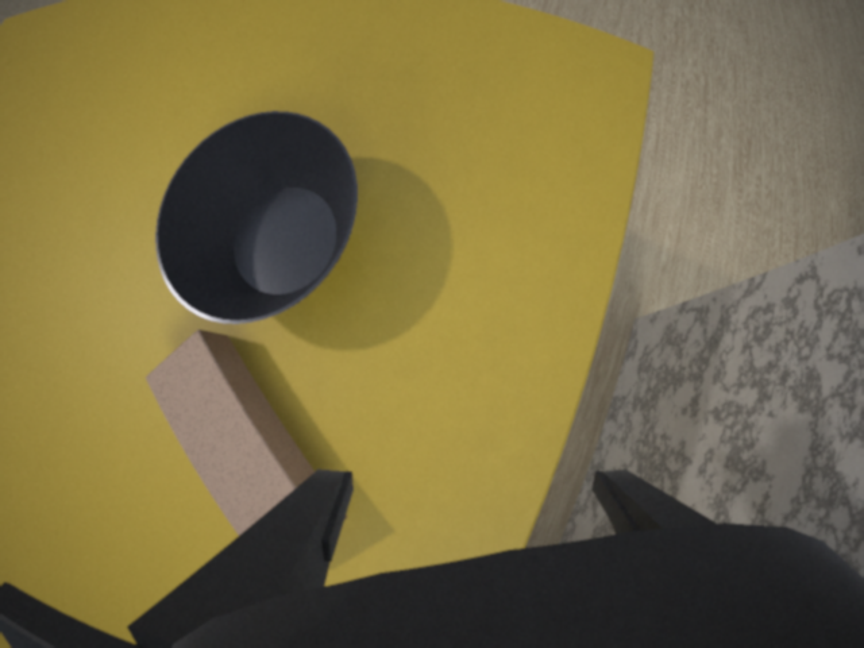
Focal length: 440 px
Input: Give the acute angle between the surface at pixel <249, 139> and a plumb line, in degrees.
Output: Around 22 deg
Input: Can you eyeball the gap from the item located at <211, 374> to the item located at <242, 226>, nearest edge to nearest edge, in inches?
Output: Around 0.6 inches
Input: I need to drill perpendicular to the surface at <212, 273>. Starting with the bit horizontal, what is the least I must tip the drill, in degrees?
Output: Around 25 deg
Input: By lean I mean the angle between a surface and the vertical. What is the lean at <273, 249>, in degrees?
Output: Around 90 deg
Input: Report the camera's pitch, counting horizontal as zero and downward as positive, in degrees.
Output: Around 83 deg
